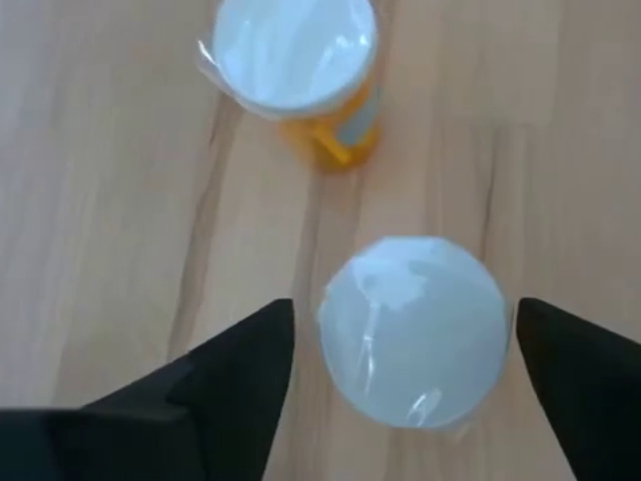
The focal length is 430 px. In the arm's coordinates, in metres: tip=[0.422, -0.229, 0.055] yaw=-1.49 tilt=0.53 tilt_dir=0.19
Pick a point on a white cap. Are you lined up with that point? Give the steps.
White cap: at (293, 46)
Spot straight below the gripper: (409, 320)
Error right in the picture: about -0.030 m
Error up in the picture: about 0.072 m
Picture right, in the arm's axes = (cos(yaw), sin(yaw)) = (cos(-1.49), sin(-1.49)) = (0.081, -0.997)
Picture up, in the arm's axes = (-sin(yaw), cos(yaw)) = (0.997, 0.081)
Move = error right * picture right + error up * picture up = -0.030 * (0.081, -0.997) + 0.072 * (0.997, 0.081) = (0.069, 0.036) m
Goal = tip + move = (0.422, -0.229) + (0.069, 0.036) = (0.491, -0.193) m
Distance to move = sqrt(0.069^2 + 0.036^2) = 0.078 m
Lined up (within 0.02 m)? 0.078 >= 0.02, so no
